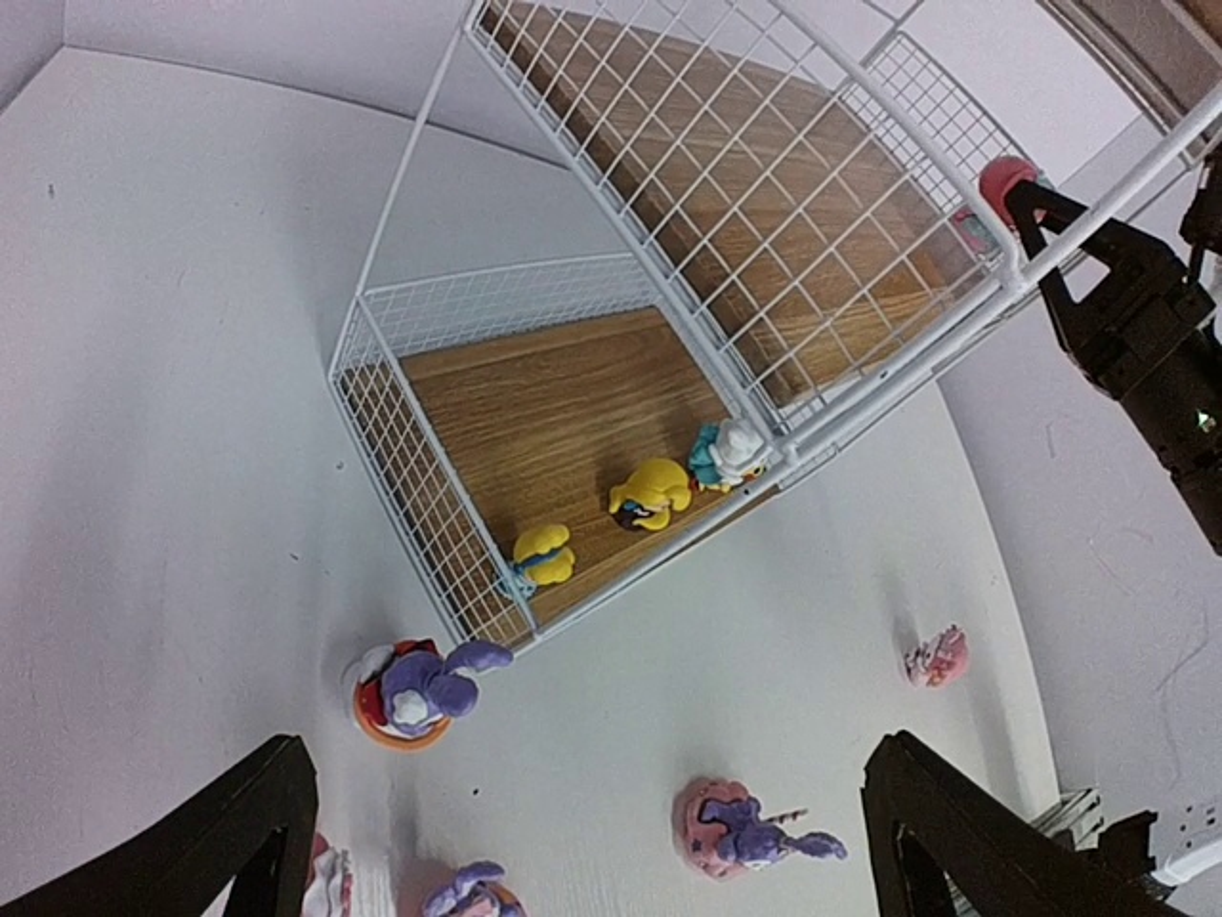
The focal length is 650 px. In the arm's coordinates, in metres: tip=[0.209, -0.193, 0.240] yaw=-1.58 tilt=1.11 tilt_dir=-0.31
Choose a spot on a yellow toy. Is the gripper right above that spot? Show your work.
Yellow toy: at (659, 486)
Spot straight below the gripper: (330, 793)
Gap right in the picture ≈ 0.149 m
Gap up in the picture ≈ 0.184 m
Picture right, in the arm's axes = (cos(yaw), sin(yaw)) = (cos(-1.58), sin(-1.58)) = (-0.009, -1.000)
Picture up, in the arm's axes = (-sin(yaw), cos(yaw)) = (1.000, -0.009)
Move = gap right · picture right + gap up · picture up = 0.149 · (-0.009, -1.000) + 0.184 · (1.000, -0.009) = (0.183, -0.151) m
Goal = tip + move = (0.209, -0.193) + (0.183, -0.151) = (0.392, -0.344) m
Distance to move = √(0.183² + (-0.151)²) = 0.237 m
Lined up (within 0.02 m)? 0.237 ≥ 0.02, so no
